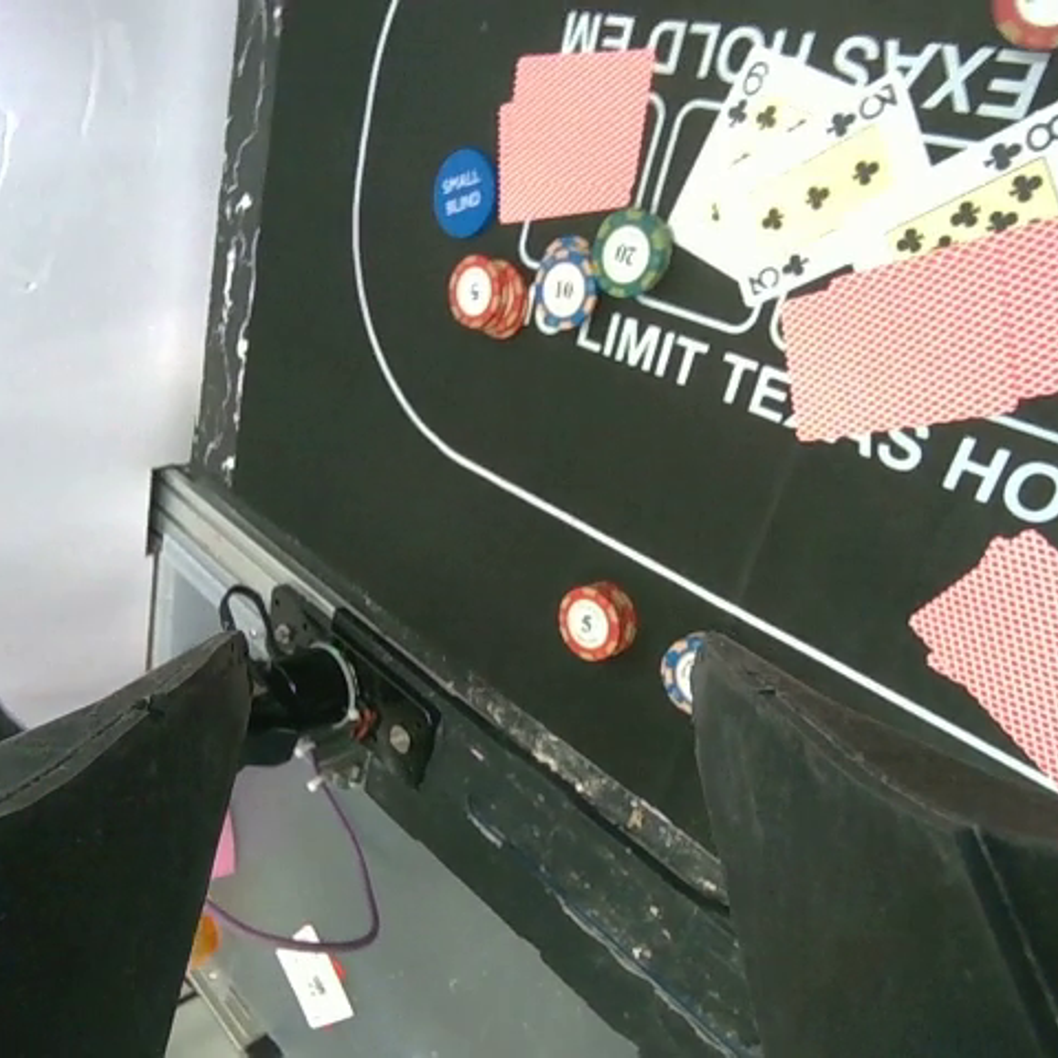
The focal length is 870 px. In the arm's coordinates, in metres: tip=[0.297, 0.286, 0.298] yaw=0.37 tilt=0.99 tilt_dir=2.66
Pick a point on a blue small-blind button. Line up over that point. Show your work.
Blue small-blind button: pixel (463, 192)
Where the gripper would land: (964, 497)
Offset right in the picture ≈ -0.276 m
Offset up in the picture ≈ 0.150 m
Picture right, in the arm's axes = (cos(yaw), sin(yaw)) = (cos(0.37), sin(0.37)) = (0.932, 0.362)
Picture up, in the arm's axes = (-sin(yaw), cos(yaw)) = (-0.362, 0.932)
Move = offset right × picture right + offset up × picture up = -0.276 × (0.932, 0.362) + 0.150 × (-0.362, 0.932) = (-0.312, 0.040) m
Target = tip + move = (0.297, 0.286) + (-0.312, 0.040) = (-0.015, 0.326) m
Length of the move = √((-0.312)² + 0.040²) = 0.315 m
Lined up to begin with (within 0.02 m)? 0.315 ≥ 0.02, so no
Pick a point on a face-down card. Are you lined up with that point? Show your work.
Face-down card: pixel (574, 133)
Where the gripper would land: (964, 497)
Offset right in the picture ≈ -0.199 m
Offset up in the picture ≈ 0.170 m
Picture right, in the arm's axes = (cos(yaw), sin(yaw)) = (cos(0.37), sin(0.37)) = (0.932, 0.362)
Picture up, in the arm's axes = (-sin(yaw), cos(yaw)) = (-0.362, 0.932)
Move = offset right × picture right + offset up × picture up = -0.199 × (0.932, 0.362) + 0.170 × (-0.362, 0.932) = (-0.247, 0.086) m
Target = tip + move = (0.297, 0.286) + (-0.247, 0.086) = (0.050, 0.372) m
Length of the move = √((-0.247)² + 0.086²) = 0.262 m
Lined up (within 0.02 m)? 0.262 ≥ 0.02, so no
